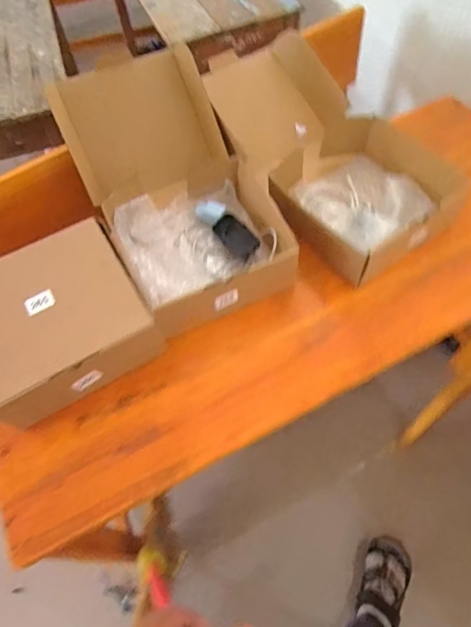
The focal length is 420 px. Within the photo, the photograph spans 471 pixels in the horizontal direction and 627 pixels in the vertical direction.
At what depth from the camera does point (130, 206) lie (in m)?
0.819

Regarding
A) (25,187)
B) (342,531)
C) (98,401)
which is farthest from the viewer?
(342,531)

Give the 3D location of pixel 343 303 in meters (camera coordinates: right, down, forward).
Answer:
(0.190, -0.018, 0.744)

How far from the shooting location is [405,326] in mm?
711

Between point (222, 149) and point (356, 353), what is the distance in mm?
490

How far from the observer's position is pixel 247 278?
2.263 ft

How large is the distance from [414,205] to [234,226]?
348 millimetres

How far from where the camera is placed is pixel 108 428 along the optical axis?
0.660 meters

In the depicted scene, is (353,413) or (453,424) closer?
(453,424)

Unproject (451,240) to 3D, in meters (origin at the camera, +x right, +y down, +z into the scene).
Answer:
(0.402, -0.135, 0.786)

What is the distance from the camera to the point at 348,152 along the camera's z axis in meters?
0.895

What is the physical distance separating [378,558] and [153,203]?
3.343 ft

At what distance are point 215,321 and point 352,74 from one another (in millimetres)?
917

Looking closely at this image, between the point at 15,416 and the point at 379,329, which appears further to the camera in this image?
the point at 379,329

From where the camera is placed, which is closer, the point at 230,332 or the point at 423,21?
the point at 230,332

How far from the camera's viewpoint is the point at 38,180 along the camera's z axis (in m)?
0.888

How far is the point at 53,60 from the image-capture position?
1.270 meters

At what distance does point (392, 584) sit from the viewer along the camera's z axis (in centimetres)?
106.3

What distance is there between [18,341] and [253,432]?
382mm

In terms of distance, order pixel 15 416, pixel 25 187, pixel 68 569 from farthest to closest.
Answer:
1. pixel 68 569
2. pixel 25 187
3. pixel 15 416

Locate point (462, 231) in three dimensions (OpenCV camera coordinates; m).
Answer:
(0.429, -0.155, 0.795)

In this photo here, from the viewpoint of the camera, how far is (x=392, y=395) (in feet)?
5.177

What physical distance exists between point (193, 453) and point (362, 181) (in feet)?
2.067
